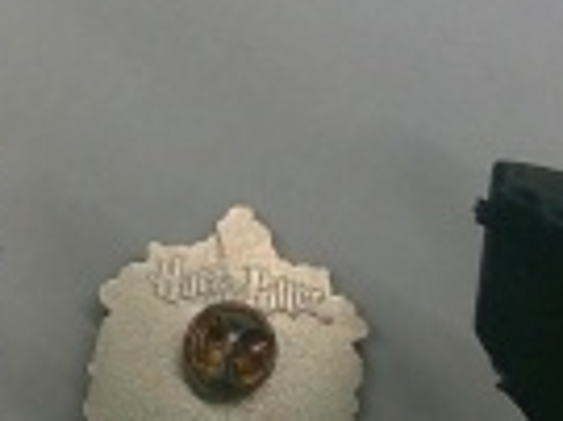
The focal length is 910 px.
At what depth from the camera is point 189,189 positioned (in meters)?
0.125

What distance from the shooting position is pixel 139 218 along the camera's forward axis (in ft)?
0.404

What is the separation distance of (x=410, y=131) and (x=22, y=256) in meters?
0.058

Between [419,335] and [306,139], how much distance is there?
0.031 metres

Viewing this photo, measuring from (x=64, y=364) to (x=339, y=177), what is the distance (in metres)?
0.046

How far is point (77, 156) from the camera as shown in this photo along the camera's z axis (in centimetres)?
12.5

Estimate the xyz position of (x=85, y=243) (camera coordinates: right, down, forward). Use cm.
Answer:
(-2.7, 0.5, 12.1)

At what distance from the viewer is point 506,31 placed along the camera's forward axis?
0.141m

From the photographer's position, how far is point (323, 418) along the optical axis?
0.382 ft

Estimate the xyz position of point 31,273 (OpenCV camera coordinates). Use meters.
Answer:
(-0.034, 0.008, 0.118)

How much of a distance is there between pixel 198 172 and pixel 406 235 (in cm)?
3.0

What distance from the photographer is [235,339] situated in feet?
0.381

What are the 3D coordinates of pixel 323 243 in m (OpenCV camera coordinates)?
(0.005, 0.004, 0.125)

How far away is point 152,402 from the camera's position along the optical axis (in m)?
0.114

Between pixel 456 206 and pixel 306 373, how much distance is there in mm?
32

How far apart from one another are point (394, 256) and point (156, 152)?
36mm

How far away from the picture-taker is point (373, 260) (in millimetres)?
126

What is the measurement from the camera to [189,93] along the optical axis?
0.428 feet
